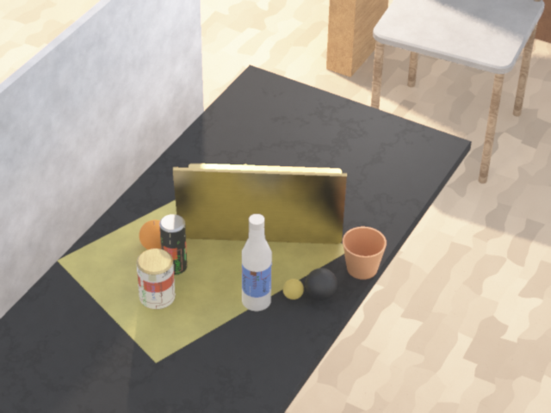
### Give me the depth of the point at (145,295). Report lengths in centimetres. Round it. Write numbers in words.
two hundred sixty-four centimetres

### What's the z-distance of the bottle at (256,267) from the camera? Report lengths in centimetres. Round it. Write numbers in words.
two hundred fifty-eight centimetres

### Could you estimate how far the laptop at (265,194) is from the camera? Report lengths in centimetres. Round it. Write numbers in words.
two hundred sixty-nine centimetres

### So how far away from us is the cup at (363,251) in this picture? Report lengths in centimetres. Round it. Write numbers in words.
two hundred seventy-seven centimetres

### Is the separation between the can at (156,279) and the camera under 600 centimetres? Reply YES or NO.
YES

